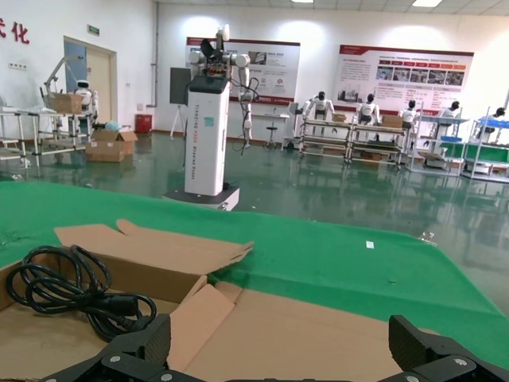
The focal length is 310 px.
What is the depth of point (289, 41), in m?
6.203
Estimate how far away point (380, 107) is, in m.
6.219
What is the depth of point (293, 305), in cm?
45.6
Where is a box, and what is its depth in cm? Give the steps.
Location: (110, 146)
Endpoints: (87, 145), (133, 146)
Span in the image = √((133 − 87)² + (146 − 145)²) = 46 px
True span ≈ 69.7 cm
Depth = focal length × true span ÷ span in the image = 310 × 69.7 ÷ 46 = 469.7 cm
